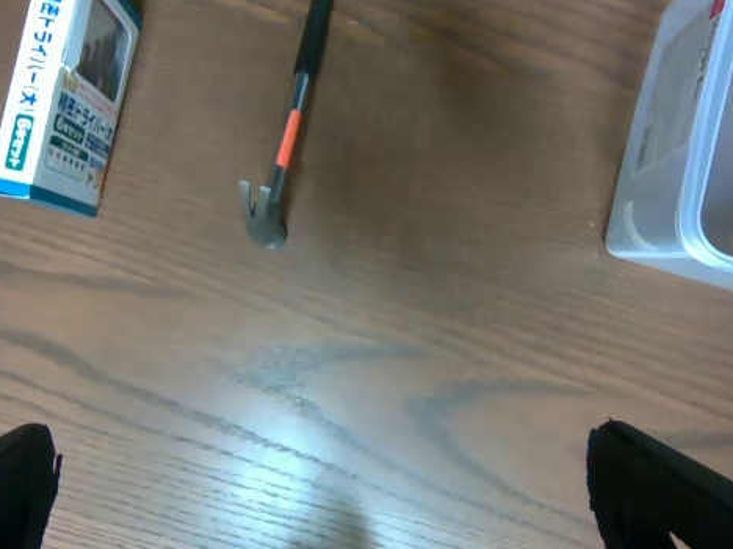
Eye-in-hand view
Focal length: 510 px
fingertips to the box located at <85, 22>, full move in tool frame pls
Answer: left 130 mm / up 72 mm / forward 220 mm
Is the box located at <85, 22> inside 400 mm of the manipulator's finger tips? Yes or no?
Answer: yes
